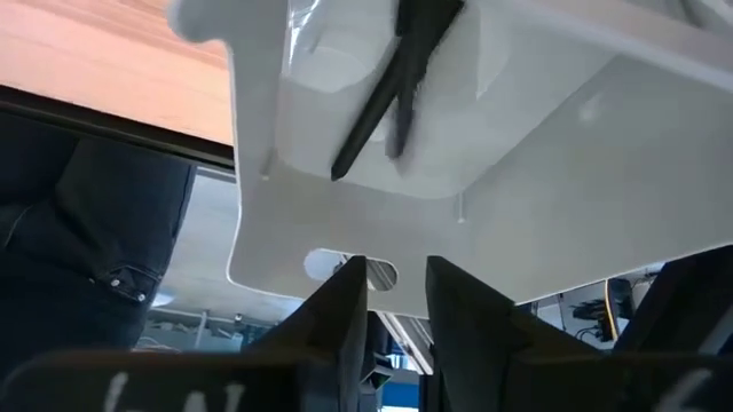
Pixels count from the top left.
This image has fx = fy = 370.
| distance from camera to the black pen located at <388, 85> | 16.1 centimetres |
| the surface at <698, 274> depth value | 10.2 centimetres |
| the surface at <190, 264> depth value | 301.7 centimetres |
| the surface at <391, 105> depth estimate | 17.5 centimetres |
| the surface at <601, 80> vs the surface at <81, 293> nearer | the surface at <601, 80> |
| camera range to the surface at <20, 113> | 22.1 centimetres |
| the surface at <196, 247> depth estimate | 269.6 centimetres |
